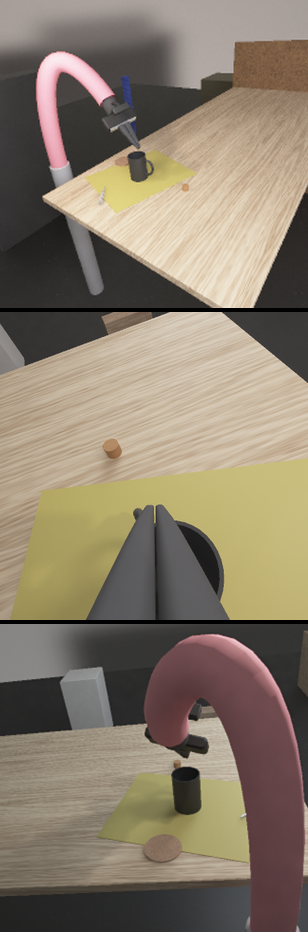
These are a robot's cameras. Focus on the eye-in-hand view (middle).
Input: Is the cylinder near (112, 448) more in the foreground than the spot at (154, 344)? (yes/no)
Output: Yes.
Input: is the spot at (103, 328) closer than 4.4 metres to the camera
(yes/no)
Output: Yes.
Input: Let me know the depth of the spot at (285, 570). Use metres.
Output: Roughly 0.242 metres.
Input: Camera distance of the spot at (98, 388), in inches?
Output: Roughly 18.2 inches.
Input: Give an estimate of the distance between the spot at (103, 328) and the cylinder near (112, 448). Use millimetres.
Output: Roughly 2538 millimetres.
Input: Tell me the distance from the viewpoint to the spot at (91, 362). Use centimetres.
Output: Roughly 51.6 centimetres.
